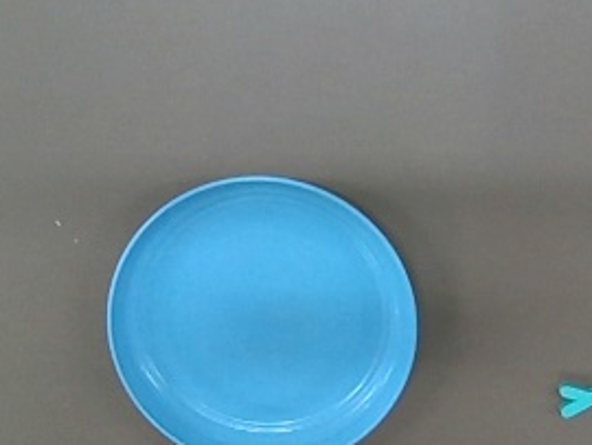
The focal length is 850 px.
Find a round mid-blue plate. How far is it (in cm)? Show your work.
Position in the image: (262, 305)
Edges: (108, 322), (415, 322)
Size in the image = 415 - 108 = 307 px
Real size ≈ 19.7 cm
Distance = focal length × real size / size in the image = 850 × 19.7 / 307 = 54.5 cm
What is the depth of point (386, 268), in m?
0.538
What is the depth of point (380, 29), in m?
0.524
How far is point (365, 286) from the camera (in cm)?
55.0
